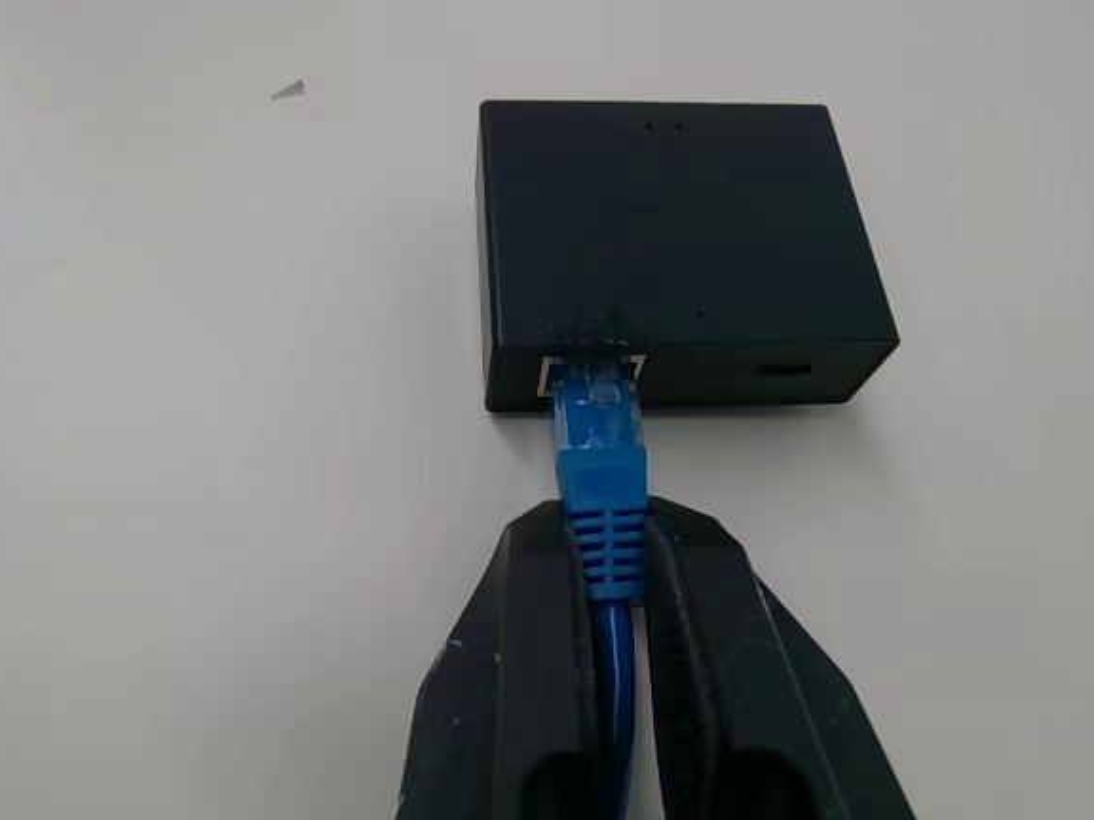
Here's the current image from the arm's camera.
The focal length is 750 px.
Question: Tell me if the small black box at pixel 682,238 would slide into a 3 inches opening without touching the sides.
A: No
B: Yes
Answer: B

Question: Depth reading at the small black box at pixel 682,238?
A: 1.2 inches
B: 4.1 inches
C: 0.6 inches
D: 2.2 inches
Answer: B

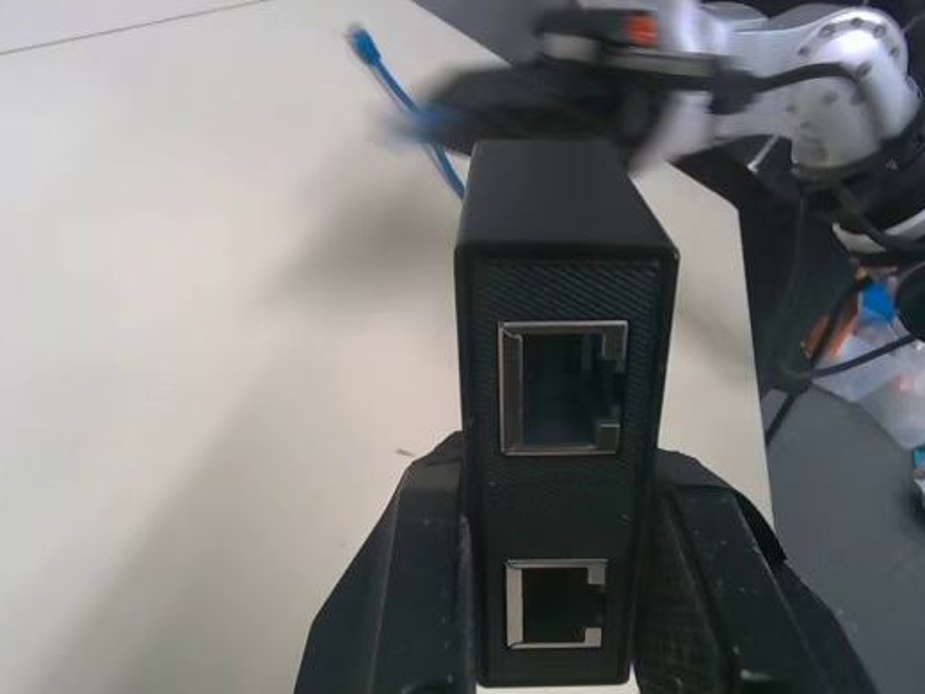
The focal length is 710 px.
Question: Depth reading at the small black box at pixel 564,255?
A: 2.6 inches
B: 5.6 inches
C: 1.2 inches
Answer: A

